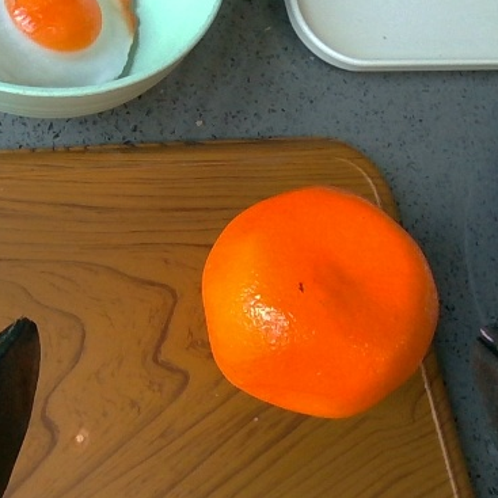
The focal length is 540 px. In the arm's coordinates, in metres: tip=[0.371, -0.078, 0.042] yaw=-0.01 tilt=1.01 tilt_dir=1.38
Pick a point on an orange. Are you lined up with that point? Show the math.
Orange: at (320, 292)
Spot straight below the gripper: (147, 407)
Error right in the picture ≈ 0.034 m
Error up in the picture ≈ 0.023 m
Picture right, in the arm's axes = (cos(yaw), sin(yaw)) = (cos(-0.01), sin(-0.01)) = (1.000, -0.010)
Picture up, in the arm's axes = (-sin(yaw), cos(yaw)) = (0.010, 1.000)
Move = error right · picture right + error up · picture up = 0.034 · (1.000, -0.010) + 0.023 · (0.010, 1.000) = (0.034, 0.023) m
Target = tip + move = (0.371, -0.078) + (0.034, 0.023) = (0.405, -0.055) m
Distance to move = √(0.034² + 0.023²) = 0.041 m
Lined up (within 0.02 m)? 0.041 ≥ 0.02, so no
